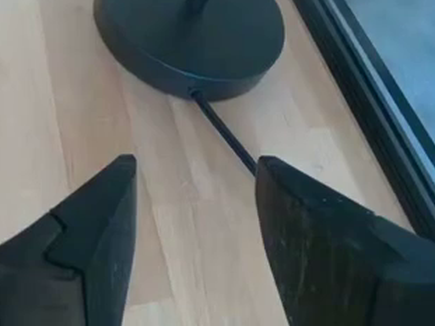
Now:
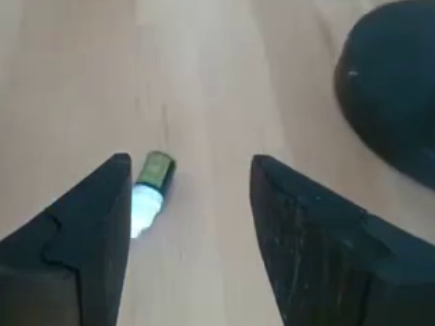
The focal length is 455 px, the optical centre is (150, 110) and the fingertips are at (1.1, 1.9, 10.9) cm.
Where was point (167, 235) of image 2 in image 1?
out of view
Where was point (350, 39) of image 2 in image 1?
out of view
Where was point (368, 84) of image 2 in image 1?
[117, 4]
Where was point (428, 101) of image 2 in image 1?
[161, 20]
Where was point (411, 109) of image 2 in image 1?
[148, 26]
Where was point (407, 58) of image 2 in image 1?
out of view
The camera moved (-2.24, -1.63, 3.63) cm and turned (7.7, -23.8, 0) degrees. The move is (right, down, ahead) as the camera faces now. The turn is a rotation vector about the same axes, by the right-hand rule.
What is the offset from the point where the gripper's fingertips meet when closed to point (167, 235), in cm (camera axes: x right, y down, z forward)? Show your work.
Same point in image 1: out of view, so can't triangulate
Estimated depth: about 24.4 cm
Right of the camera = (x - centre x) * depth / focal length = (167 - 150) * 24.4 / 455 = 0.9 cm
Down from the camera = (y - centre y) * depth / focal length = (235 - 110) * 24.4 / 455 = 6.7 cm
From the fingertips = (right, down, depth) - fingertips = (0.9, 6.7, 24.4) - (1.1, 1.9, 10.9) = (-0.2, 4.8, 13.5) cm
Would the fingertips close on that exact spot? no
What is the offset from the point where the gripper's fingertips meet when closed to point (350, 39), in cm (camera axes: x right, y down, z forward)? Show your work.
Same point in image 1: out of view, so can't triangulate
Estimated depth: about 29.9 cm
Right of the camera = (x - centre x) * depth / focal length = (350 - 150) * 29.9 / 455 = 13.1 cm
Down from the camera = (y - centre y) * depth / focal length = (39 - 110) * 29.9 / 455 = -4.7 cm
From the fingertips = (right, down, depth) - fingertips = (13.1, -4.7, 29.9) - (1.1, 1.9, 10.9) = (12.0, -6.6, 19.0) cm
Would the fingertips close on that exact spot? no
